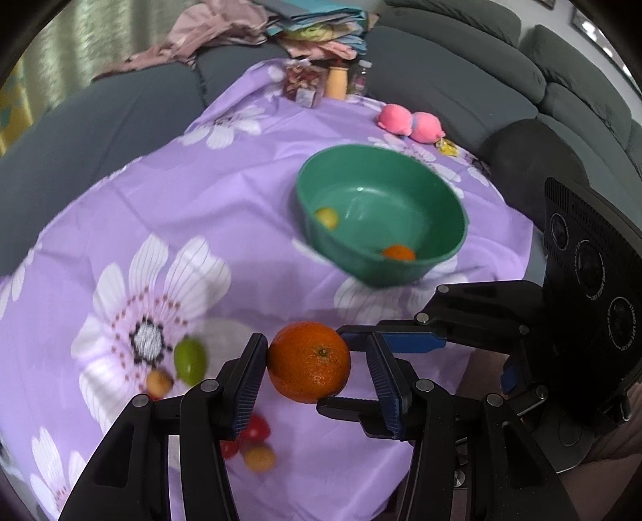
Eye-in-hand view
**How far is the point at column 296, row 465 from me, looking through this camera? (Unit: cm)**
The depth is 16.8 centimetres.

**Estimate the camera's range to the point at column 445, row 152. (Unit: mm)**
I'd say 571 millimetres.

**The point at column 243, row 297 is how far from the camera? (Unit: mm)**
Roughly 243 millimetres from the viewpoint.

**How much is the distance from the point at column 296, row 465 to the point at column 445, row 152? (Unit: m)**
I'd say 0.752 metres.

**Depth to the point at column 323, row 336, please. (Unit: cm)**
11.2 centimetres.

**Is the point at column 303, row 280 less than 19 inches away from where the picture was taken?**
yep

